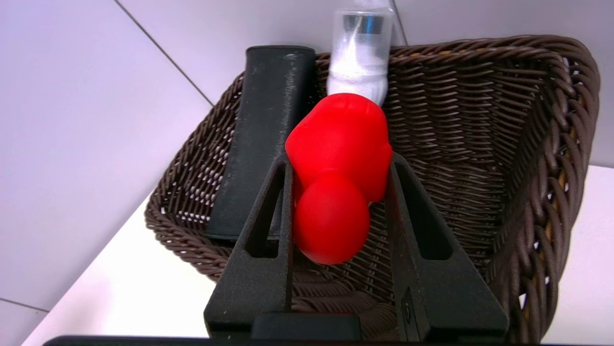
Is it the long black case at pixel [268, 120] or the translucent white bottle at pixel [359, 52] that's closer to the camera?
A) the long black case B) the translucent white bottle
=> B
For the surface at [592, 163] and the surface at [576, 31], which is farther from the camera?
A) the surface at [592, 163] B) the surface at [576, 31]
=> A
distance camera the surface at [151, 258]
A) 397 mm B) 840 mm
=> A
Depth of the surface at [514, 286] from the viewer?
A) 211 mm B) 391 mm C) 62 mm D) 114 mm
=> D
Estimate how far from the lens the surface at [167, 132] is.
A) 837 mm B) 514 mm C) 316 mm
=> B
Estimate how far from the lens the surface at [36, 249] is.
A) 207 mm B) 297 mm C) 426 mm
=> C
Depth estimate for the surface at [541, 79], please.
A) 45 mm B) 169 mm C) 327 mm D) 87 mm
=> B
